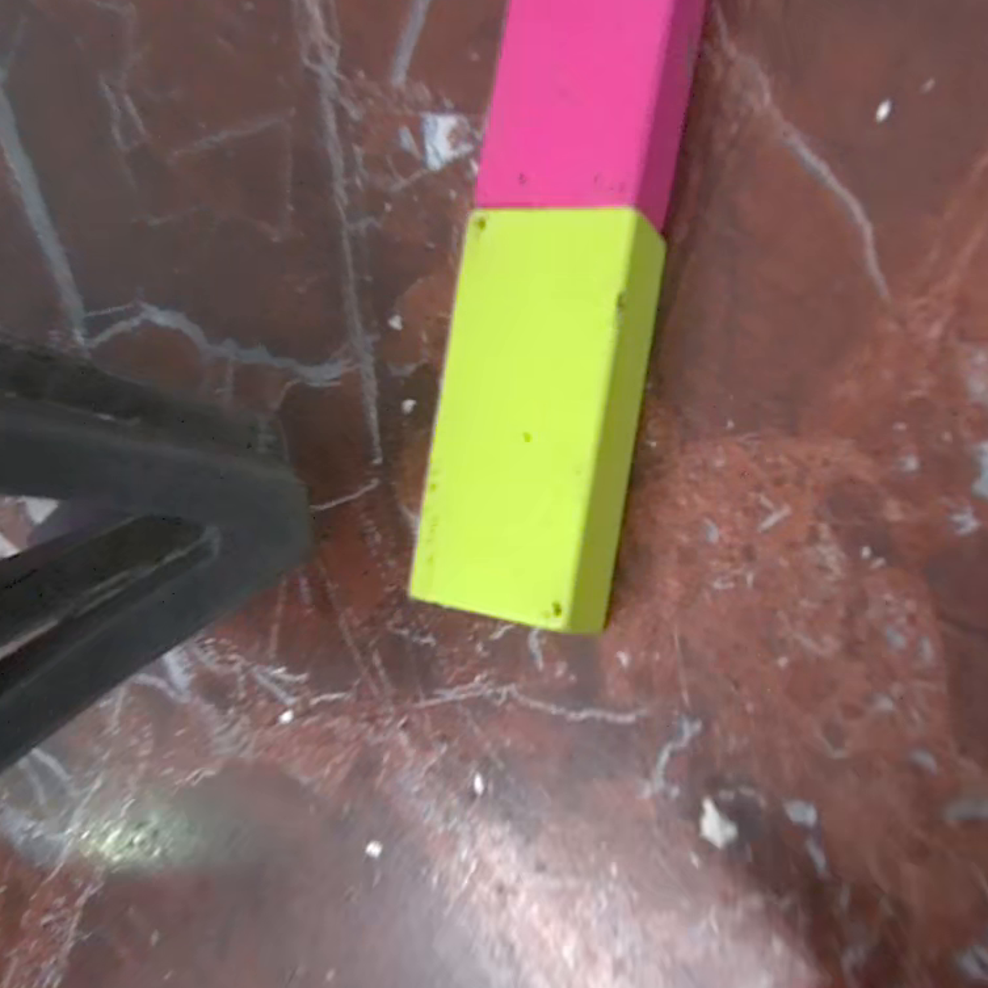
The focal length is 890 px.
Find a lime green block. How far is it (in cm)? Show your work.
Pixel: (555, 286)
Endpoints: (440, 393), (636, 425)
Size in pixels = sqrt((636 - 440)^2 + (425 - 393)^2) = 199 px
Actual size ≈ 3.2 cm
Distance from the camera = focal length * actual size / size in pixels = 890 * 3.2 / 199 = 14.3 cm
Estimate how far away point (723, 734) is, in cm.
13.3
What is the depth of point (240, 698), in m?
0.180
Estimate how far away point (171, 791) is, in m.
0.189
